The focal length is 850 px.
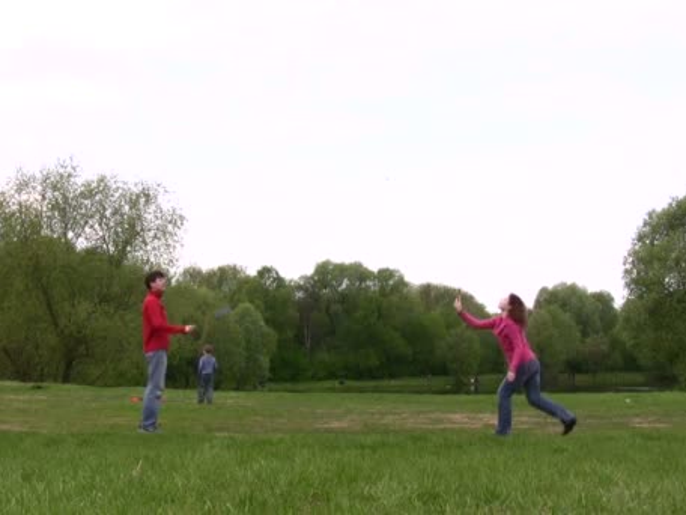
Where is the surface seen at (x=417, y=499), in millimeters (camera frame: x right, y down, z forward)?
(471, 1529, 5391)

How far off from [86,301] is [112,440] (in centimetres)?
4399

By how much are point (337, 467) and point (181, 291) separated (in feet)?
169

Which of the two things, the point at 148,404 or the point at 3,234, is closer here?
the point at 148,404

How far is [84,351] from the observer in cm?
5464

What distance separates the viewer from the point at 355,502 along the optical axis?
5.17 m

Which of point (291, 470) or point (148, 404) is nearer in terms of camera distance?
point (291, 470)

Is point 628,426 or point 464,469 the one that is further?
point 628,426

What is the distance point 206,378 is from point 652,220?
40.8 meters

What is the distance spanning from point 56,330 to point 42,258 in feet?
15.5

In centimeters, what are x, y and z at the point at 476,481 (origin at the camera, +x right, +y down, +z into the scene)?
(95, 160, 610)

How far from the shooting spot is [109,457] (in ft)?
24.8

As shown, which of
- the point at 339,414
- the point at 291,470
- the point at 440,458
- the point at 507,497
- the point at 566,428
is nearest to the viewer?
the point at 507,497

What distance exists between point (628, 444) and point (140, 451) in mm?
5568

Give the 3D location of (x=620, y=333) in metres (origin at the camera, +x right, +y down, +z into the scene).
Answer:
(18.66, 5.11, 57.36)

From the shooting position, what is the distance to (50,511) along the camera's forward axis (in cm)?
471

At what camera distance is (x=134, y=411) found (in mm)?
18273

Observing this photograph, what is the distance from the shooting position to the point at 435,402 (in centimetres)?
2670

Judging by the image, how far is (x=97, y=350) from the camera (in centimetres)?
5399

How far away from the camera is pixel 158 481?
19.2 feet

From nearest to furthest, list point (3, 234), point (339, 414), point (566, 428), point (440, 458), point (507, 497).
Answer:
point (507, 497)
point (440, 458)
point (566, 428)
point (339, 414)
point (3, 234)

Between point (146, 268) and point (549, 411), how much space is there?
45.9 m

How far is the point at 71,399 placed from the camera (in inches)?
996
